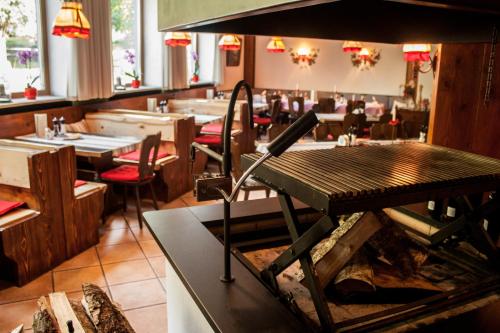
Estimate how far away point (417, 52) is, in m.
6.059
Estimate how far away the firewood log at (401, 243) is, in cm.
167.1
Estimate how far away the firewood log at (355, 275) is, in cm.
149.4
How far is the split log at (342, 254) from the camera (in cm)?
147.7
